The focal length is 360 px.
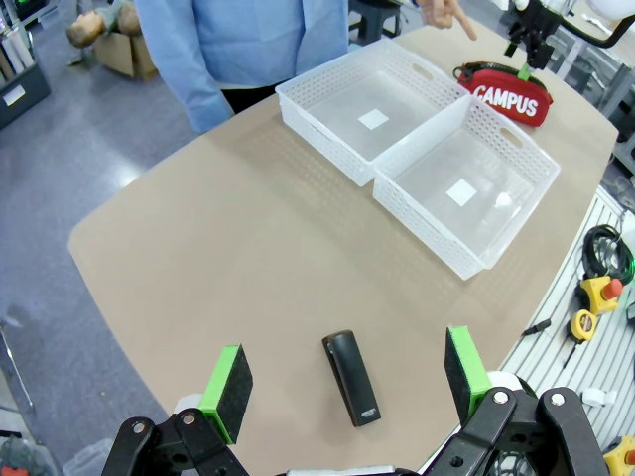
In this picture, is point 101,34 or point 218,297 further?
point 101,34

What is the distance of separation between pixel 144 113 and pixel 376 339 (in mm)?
1969

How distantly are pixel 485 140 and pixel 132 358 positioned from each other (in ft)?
2.271

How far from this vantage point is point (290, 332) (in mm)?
452

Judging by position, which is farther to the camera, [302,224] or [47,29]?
[47,29]

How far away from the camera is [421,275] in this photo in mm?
500

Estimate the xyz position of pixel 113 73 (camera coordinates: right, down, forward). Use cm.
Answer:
(-141.4, -117.3, 201.4)

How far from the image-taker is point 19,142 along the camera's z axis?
5.633 feet

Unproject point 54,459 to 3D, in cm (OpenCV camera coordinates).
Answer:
(-105.7, 86.4, 96.2)

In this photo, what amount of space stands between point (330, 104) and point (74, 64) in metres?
2.645

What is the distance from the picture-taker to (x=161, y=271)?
0.475 meters

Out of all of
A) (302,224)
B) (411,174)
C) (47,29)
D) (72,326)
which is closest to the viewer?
(302,224)

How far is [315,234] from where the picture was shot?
51.8 cm

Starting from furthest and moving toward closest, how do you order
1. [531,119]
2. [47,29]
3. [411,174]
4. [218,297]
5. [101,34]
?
[47,29] → [101,34] → [531,119] → [411,174] → [218,297]

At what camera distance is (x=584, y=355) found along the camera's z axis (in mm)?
586

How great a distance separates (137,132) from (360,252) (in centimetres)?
177.1

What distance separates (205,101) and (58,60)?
2738 millimetres

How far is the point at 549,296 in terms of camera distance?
0.647m

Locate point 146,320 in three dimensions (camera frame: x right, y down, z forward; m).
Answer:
(-0.232, 0.104, 0.442)

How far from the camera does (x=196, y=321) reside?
1.473 feet

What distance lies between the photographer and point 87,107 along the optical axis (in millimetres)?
1866

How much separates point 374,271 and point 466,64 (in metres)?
0.484

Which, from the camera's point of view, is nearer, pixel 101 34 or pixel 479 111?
pixel 479 111
